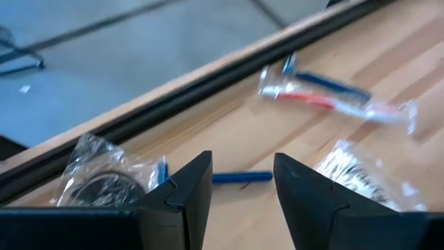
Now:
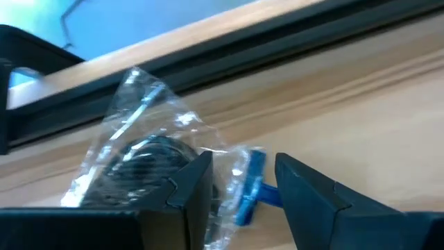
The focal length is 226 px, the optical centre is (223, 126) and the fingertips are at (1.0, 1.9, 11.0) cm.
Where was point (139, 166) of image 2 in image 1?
[94, 192]
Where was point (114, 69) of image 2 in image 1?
[64, 141]
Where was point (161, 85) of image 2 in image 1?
[102, 140]
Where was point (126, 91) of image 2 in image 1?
[80, 147]
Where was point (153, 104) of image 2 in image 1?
[97, 152]
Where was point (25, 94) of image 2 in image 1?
out of view
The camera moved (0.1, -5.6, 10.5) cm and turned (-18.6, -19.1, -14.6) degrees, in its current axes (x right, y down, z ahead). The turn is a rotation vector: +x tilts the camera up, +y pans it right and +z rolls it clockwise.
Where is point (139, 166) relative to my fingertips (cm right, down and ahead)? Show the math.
In image 1: (94, 192)
Lens distortion: small
With the camera's turn undone = (94, 192) rotated by (18.6, 19.1, 14.6) degrees = (180, 93)
Disparity in y = 93 − 166 = -73 px
Pixels from centre = 93 − 126 = -33 px
Depth = (focal length × move down − pixels from centre × move ahead) ÷ disparity = (226 × (-5.6) − (-33) × 10.5) ÷ (-73) = (-1265.6 − (-346.5)) ÷ (-73) = -919.1 ÷ (-73) = 12.6 cm
Right of the camera = (x − centre x) × depth ÷ focal length = (139 − 223) × 12.6 ÷ 226 = -4.7 cm
Down from the camera = (y − centre y) × depth ÷ focal length = (166 − 126) × 12.6 ÷ 226 = 2.2 cm
Offset = (right, down, depth) − fingertips = (-4.7, 2.2, 12.6) − (1.0, 1.9, 11.0) = (-5.7, 0.3, 1.6) cm
Is that point where the fingertips would close? no
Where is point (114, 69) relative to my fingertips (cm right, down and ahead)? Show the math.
In image 1: (64, 141)
Lens distortion: small
With the camera's turn undone = (64, 141) rotated by (18.6, 19.1, 14.6) degrees = (163, 42)
Disparity in x = 163 − 114 = 49 px
Pixels from centre = 163 − 223 = -60 px
Depth = (focal length × move right − pixels from centre × move ahead) ÷ disparity = (226 × 0.1 − (-60) × 10.5) ÷ 49 = (22.6 − (-630)) ÷ 49 = 652.6 ÷ 49 = 13.3 cm
Right of the camera = (x − centre x) × depth ÷ focal length = (114 − 223) × 13.3 ÷ 226 = -6.4 cm
Down from the camera = (y − centre y) × depth ÷ focal length = (69 − 126) × 13.3 ÷ 226 = -3.4 cm
Offset = (right, down, depth) − fingertips = (-6.4, -3.4, 13.3) − (1.0, 1.9, 11.0) = (-7.4, -5.3, 2.3) cm
Is that point where the fingertips would close? no
